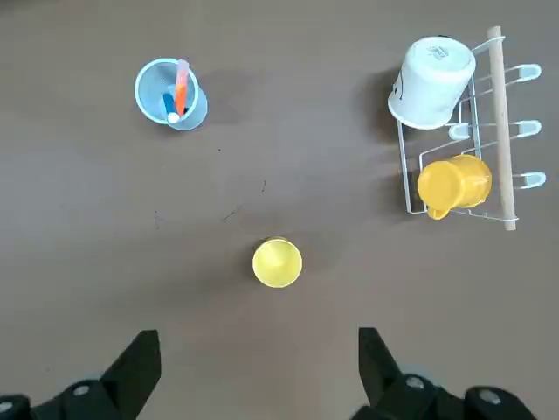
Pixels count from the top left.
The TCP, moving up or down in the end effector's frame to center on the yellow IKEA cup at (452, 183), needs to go 6 cm up.
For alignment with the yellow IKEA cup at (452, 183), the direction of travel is right.
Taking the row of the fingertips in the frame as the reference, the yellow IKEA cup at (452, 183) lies above it.
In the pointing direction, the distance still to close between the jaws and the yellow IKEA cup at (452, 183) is 29 cm.
